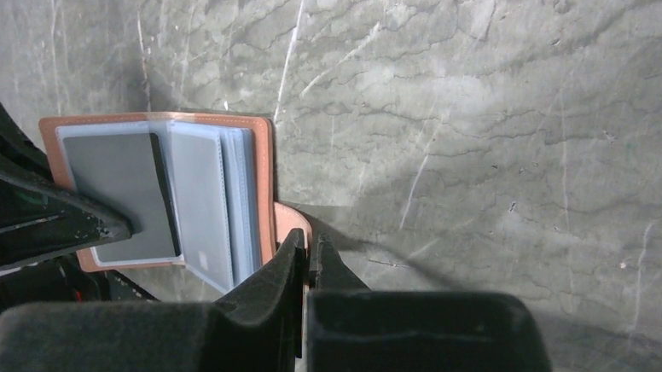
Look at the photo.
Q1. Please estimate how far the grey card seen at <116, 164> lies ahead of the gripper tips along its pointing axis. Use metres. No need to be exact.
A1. 0.07 m

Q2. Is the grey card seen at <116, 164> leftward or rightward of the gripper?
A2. left

